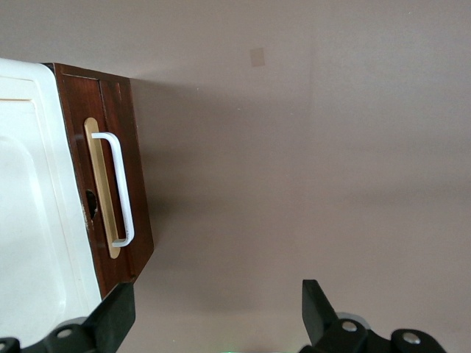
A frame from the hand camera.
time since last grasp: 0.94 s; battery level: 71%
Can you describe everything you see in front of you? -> On the left I see a piece of dark brown wood furniture with a glossy white panel on one side, and a white handle attached to a light wooden strip on its dark side. The rest of the view is a plain beige surface with a soft shadow beside the furniture. Black parts of my gripper show at the bottom left and bottom right.
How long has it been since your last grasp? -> 0.94 s
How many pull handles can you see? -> I can see one pull handle.
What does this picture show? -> It shows a dark wooden cabinet-like object with a white panel and a white handle, against a plain beige surface, with my black gripper at the bottom edge.
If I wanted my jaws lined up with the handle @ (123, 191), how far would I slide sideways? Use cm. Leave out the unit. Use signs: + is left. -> 14.8
